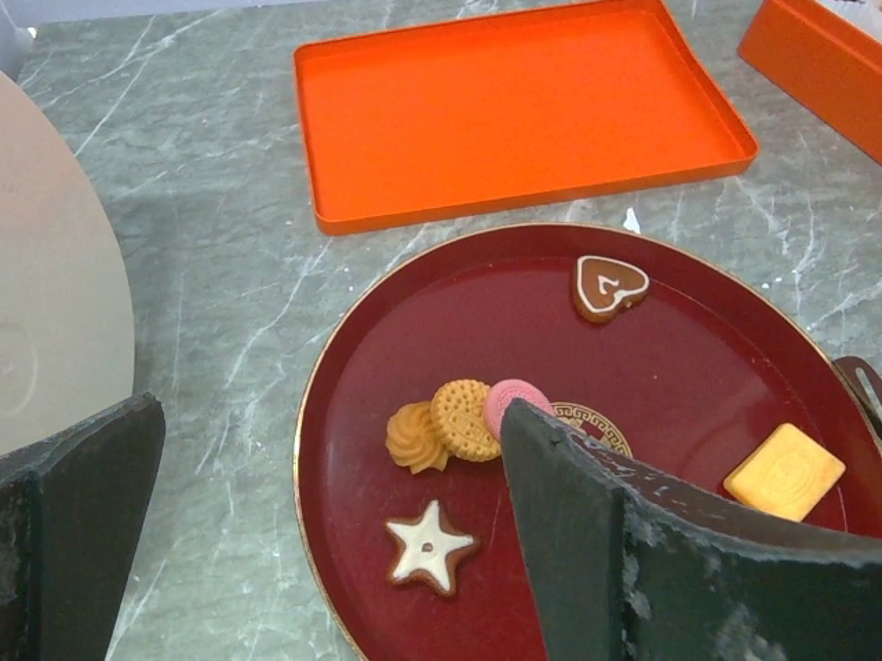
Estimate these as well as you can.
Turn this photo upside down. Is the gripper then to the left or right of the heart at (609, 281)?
Right
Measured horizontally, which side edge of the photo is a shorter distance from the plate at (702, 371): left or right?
Right
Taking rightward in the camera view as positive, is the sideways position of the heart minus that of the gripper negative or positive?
Positive
